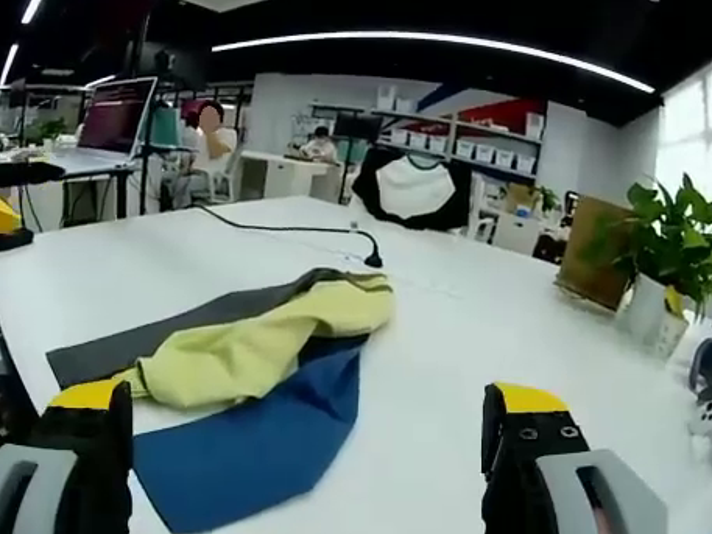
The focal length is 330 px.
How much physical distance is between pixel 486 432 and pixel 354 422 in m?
0.179

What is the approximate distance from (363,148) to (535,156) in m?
2.633

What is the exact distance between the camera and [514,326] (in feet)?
1.651

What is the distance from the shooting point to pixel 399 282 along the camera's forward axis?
0.597 metres

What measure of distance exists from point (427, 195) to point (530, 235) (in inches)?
74.65

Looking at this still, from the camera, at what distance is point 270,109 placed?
5.704 metres

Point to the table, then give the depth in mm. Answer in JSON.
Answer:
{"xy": [437, 333], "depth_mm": 438}

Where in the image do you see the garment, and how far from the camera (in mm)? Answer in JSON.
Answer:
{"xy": [257, 372], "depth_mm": 259}

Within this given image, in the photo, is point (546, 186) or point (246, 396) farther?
point (546, 186)

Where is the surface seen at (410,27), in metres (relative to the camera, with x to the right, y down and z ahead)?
(0.771, -2.825, 3.143)

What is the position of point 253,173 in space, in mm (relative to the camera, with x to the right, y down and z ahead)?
(-1292, -1186, 3906)

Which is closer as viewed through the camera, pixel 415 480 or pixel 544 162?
pixel 415 480

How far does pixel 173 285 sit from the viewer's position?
0.408 meters

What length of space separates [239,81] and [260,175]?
3.465m

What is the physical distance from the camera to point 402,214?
3.939 ft

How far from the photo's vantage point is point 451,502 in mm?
190

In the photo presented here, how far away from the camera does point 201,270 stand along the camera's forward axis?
1.555 feet

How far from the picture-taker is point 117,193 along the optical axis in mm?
819

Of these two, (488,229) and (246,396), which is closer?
(246,396)
